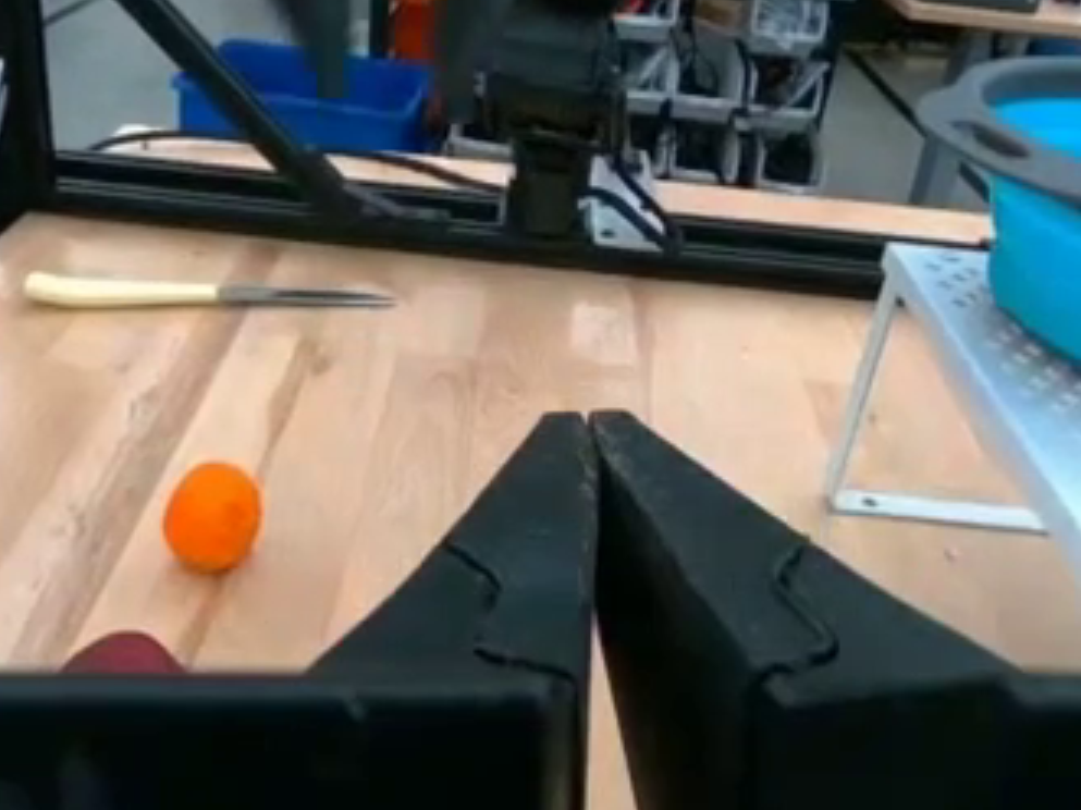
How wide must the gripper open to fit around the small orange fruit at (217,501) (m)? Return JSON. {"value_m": 0.038}
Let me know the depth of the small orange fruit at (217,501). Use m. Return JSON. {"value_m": 0.427}
